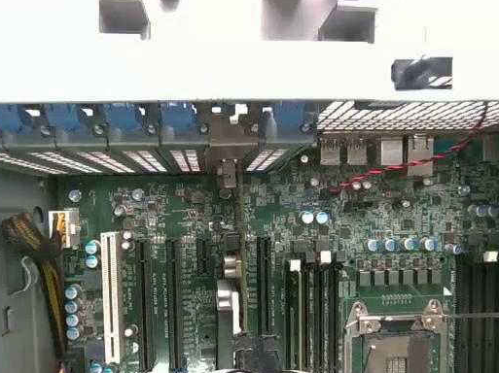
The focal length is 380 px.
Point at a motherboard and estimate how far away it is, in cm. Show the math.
Location: (314, 267)
Edge pixels: (65, 272), (458, 274)
Apparent span = sqrt((458 - 65)^2 + (274 - 272)^2) = 393 px
Physical span ≈ 27.5 cm
Distance = focal length * physical span / apparent span = 380 * 27.5 / 393 = 26.6 cm
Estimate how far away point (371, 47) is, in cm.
11.2
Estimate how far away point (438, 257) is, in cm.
27.1
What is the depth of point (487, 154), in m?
0.246
